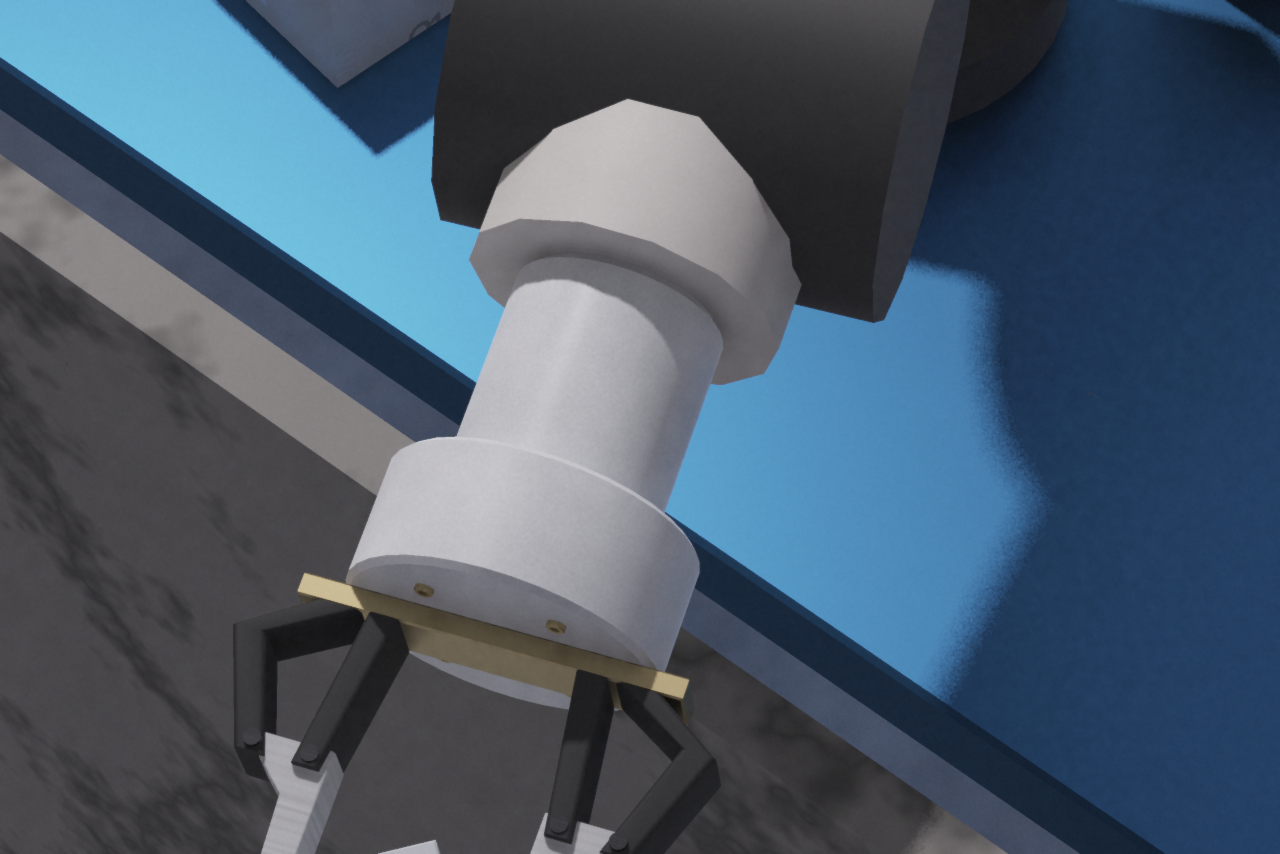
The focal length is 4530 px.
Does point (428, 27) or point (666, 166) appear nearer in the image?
point (666, 166)

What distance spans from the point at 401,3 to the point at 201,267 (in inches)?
31.39

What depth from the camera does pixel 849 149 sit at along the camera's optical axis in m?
1.12

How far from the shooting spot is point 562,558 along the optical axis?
1082mm

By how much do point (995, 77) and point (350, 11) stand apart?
0.21 m

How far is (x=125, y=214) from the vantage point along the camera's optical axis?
7.425 ft

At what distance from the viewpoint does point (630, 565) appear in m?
1.09

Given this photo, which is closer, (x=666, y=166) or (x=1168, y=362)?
(x=666, y=166)

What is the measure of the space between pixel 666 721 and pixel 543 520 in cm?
5.7

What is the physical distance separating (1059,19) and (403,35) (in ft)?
0.70

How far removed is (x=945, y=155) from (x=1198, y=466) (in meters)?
0.14

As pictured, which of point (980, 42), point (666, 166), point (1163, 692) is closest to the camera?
point (666, 166)

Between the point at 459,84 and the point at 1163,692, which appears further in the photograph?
the point at 1163,692

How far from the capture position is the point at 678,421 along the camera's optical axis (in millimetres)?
1126

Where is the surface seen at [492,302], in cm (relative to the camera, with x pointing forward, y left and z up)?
(142.4, 4.6, 3.9)

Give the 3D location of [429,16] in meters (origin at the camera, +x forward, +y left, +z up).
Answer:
(1.480, 0.069, 0.134)

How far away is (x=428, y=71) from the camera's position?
1.48m

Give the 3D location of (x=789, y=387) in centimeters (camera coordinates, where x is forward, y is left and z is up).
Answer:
(140.6, -4.6, 1.2)

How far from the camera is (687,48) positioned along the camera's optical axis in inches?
44.32

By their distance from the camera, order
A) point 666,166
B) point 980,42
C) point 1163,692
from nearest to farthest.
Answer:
point 666,166
point 1163,692
point 980,42

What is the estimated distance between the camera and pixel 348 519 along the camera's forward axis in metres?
1.26

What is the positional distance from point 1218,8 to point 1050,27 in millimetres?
63

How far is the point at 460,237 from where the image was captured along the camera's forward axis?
1.44 m
